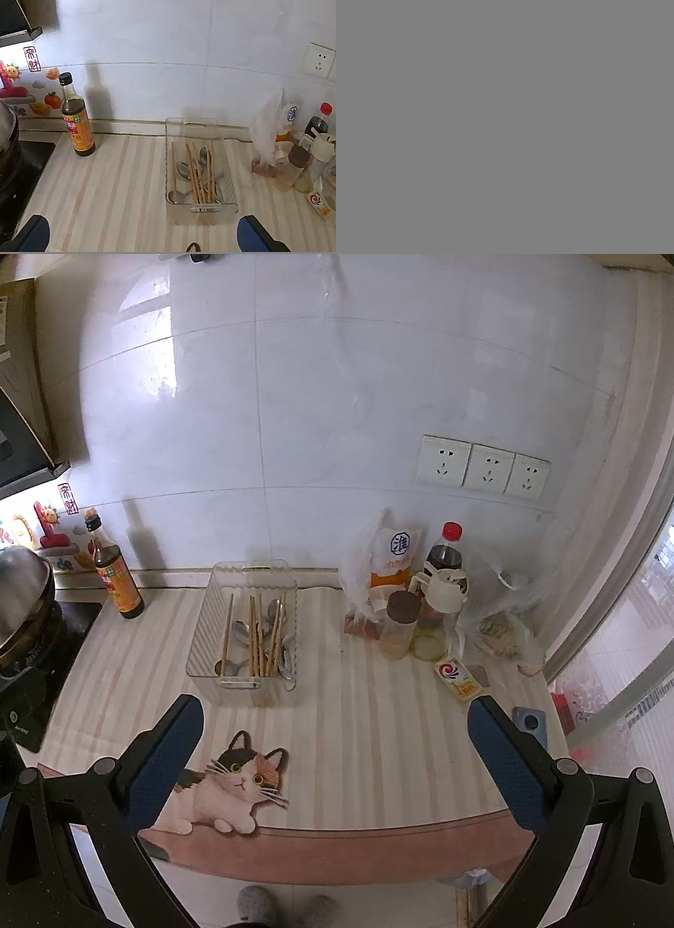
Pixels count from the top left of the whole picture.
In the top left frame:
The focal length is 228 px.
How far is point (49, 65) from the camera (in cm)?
54.4
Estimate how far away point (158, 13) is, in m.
0.421
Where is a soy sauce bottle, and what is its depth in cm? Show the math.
Location: (75, 124)
Edge pixels: (62, 117), (87, 111)
Span in pixels = √((87 − 62)² + (117 − 111)²) = 26 px
Physical span ≈ 6.1 cm
Depth = focal length × physical span ÷ span in pixels = 228 × 6.1 ÷ 26 = 53.5 cm
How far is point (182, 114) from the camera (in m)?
0.616
